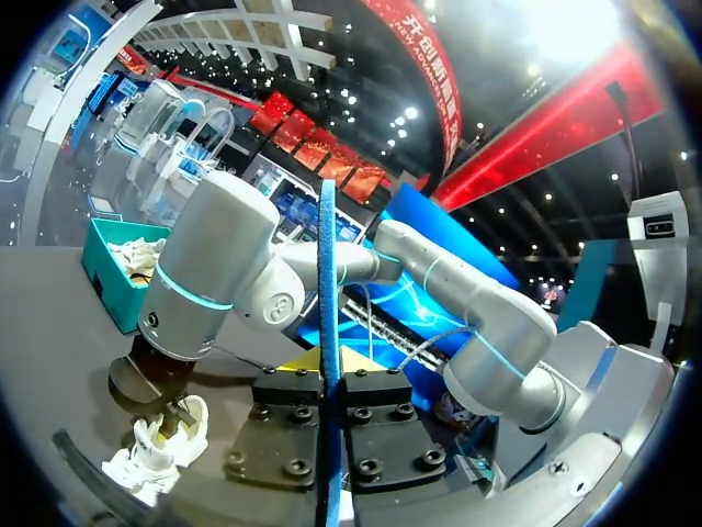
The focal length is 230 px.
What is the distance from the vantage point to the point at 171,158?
3326 mm

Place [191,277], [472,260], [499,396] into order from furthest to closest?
[472,260] → [499,396] → [191,277]

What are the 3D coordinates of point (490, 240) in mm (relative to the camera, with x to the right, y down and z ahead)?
(3755, -556, 5039)

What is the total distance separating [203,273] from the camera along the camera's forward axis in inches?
6.74

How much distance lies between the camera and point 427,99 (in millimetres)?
3102

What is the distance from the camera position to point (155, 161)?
322.4 cm

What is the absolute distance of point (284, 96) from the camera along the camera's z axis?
504.8 centimetres

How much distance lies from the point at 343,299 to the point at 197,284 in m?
2.30

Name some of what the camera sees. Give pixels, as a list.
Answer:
- insole (327, 286)
- sneaker (154, 450)

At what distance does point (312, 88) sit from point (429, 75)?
3541 mm

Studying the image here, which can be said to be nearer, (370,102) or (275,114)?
(370,102)

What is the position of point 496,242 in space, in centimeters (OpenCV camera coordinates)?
(395.6, -53.6, 505.1)

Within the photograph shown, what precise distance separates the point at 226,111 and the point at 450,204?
573.2 centimetres

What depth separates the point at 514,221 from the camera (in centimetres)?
429.0

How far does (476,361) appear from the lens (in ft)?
0.86

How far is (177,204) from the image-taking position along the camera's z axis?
3.46 metres

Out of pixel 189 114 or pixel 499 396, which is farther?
pixel 189 114

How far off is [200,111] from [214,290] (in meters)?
5.77
